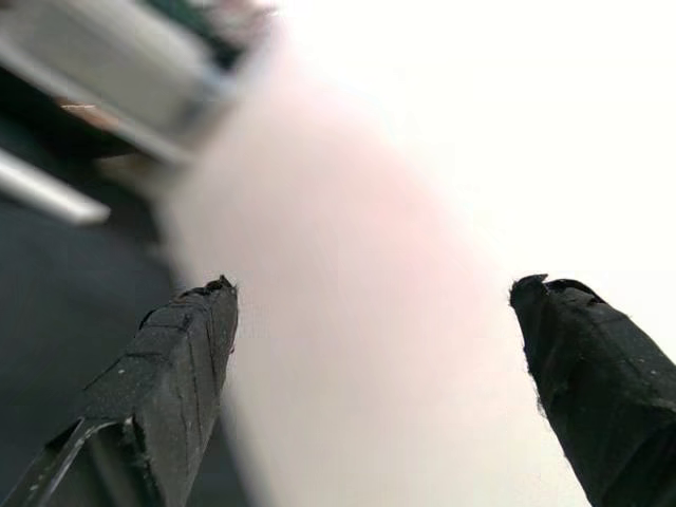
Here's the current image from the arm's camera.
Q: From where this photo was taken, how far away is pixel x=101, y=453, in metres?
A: about 0.056 metres
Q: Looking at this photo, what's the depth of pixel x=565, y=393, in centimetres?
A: about 8.2 centimetres
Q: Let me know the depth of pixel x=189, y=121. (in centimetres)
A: about 75.9 centimetres
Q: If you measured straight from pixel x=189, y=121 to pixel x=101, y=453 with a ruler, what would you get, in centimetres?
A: about 78.3 centimetres
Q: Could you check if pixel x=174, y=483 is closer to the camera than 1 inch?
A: no
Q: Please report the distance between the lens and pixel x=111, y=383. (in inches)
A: about 2.5 inches
